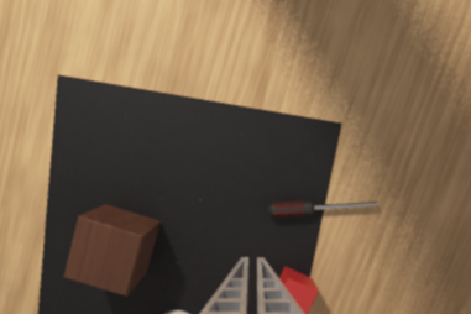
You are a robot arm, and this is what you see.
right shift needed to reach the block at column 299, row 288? Yes
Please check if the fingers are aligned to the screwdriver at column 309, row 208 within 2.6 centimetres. No
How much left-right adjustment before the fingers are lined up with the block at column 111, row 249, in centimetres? 11.6 centimetres left
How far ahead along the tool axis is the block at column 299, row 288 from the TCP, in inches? About 4.9 inches
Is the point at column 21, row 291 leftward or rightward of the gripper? Left
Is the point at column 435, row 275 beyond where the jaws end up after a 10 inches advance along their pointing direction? No
